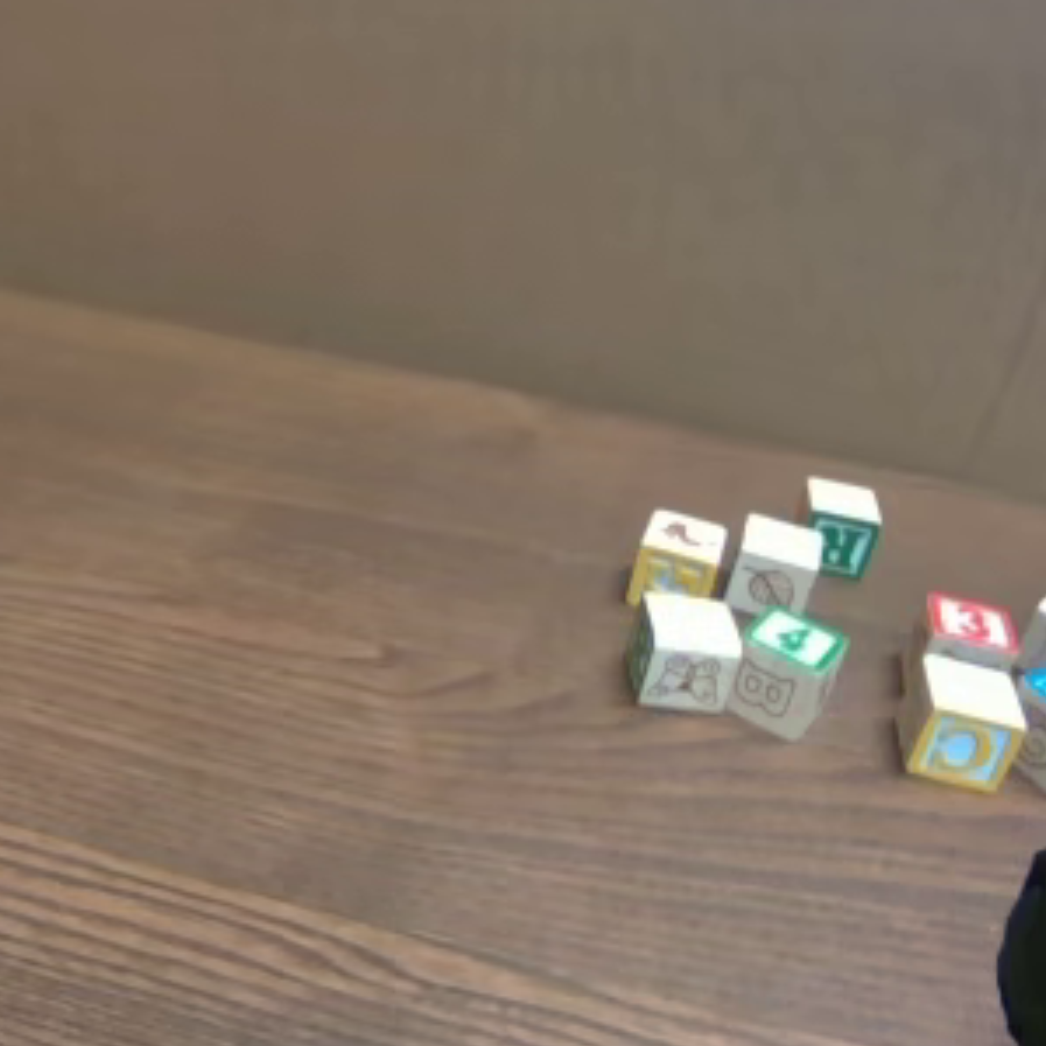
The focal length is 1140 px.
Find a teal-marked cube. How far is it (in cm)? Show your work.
Position in the image: (841, 505)
Edge pixels: (831, 572), (849, 482)
Apparent size = sqrt((849 - 831)^2 + (572 - 482)^2) = 92 px
Actual size ≈ 4.0 cm
Depth = focal length * actual size / apparent size = 1140 * 4.0 / 92 = 49.6 cm
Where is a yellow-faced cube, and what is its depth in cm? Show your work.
Position in the image: (960, 722)
Edge pixels: (947, 780), (976, 664)
Apparent size = sqrt((976 - 947)^2 + (780 - 664)^2) = 120 px
Actual size ≈ 4.1 cm
Depth = focal length * actual size / apparent size = 1140 * 4.1 / 120 = 39.0 cm
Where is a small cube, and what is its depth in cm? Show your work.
Position in the image: (687, 648)
Edge pixels: (677, 707), (691, 596)
Apparent size = sqrt((691 - 677)^2 + (707 - 596)^2) = 112 px
Actual size ≈ 3.9 cm
Depth = focal length * actual size / apparent size = 1140 * 3.9 / 112 = 39.7 cm
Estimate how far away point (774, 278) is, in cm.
58.7
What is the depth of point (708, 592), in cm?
43.5
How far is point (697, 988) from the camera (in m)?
0.298
